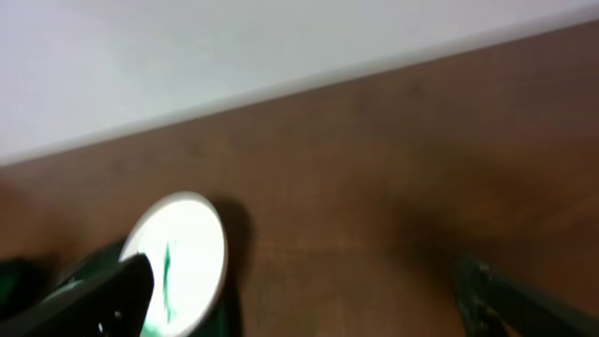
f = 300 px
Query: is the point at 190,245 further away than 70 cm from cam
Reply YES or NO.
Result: NO
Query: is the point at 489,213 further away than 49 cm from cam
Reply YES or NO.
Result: NO
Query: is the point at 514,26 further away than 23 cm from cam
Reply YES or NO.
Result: YES
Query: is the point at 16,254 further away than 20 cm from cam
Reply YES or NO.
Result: YES
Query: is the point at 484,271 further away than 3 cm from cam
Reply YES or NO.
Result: YES
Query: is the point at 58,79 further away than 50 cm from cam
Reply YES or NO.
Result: YES
